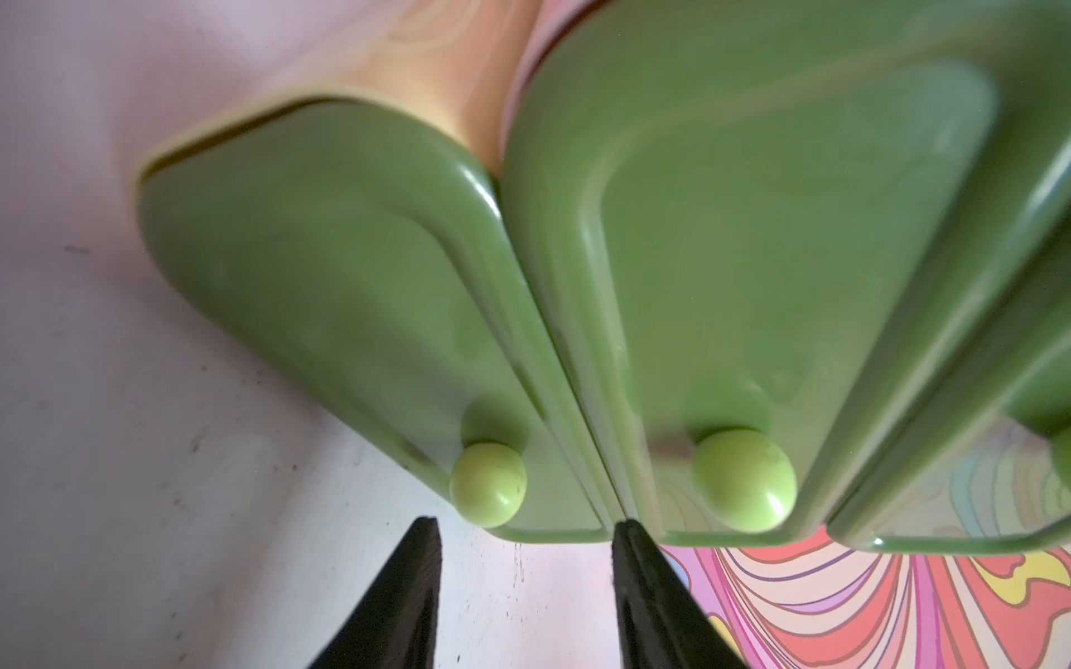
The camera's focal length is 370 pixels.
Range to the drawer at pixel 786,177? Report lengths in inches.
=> About 1.9 in from the camera.
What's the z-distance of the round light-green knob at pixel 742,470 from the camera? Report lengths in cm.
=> Maybe 9.1 cm.
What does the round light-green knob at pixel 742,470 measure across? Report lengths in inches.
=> Around 0.9 in, I'd say.
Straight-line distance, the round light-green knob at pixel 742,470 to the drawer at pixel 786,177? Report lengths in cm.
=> Best guess: 6.8 cm.
